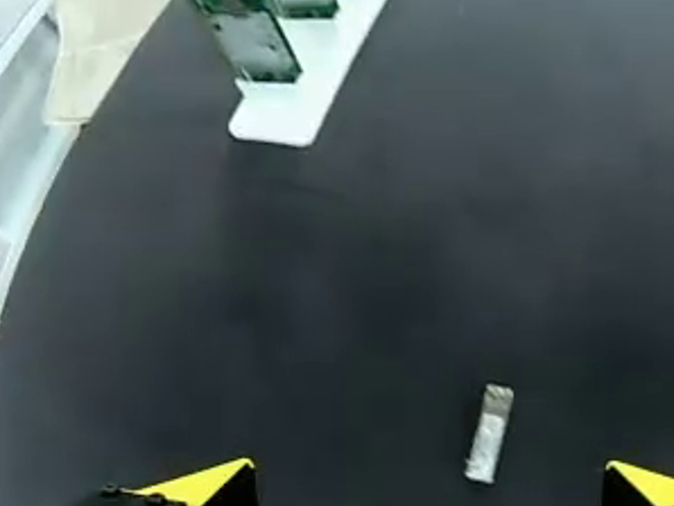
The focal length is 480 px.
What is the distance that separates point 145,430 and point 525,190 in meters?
0.317

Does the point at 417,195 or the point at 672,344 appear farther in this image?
the point at 417,195

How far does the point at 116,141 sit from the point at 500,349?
1.341ft

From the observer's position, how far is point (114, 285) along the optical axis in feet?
1.220

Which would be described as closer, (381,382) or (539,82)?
(381,382)

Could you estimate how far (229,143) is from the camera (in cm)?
39.1

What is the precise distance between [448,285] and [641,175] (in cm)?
15.9

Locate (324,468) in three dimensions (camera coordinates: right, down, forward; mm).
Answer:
(-11, 129, 267)

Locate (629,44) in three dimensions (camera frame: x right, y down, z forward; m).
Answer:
(0.238, -0.187, 0.321)

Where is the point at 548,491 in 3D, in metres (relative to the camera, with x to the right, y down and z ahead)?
(0.115, 0.134, 0.223)

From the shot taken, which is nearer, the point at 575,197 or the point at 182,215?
the point at 575,197

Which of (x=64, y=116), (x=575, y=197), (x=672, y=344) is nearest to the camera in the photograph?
(x=672, y=344)

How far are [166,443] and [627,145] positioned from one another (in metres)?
0.392

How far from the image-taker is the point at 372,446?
0.264 metres

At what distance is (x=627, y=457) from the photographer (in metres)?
0.215

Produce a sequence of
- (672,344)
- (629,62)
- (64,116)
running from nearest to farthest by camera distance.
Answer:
(672,344)
(629,62)
(64,116)

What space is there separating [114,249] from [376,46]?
0.285 metres

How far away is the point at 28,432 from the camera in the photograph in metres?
0.348

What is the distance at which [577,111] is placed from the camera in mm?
310

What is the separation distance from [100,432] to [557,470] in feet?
1.078

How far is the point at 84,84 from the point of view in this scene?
116.4 cm

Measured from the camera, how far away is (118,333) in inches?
13.87

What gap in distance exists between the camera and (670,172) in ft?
0.890
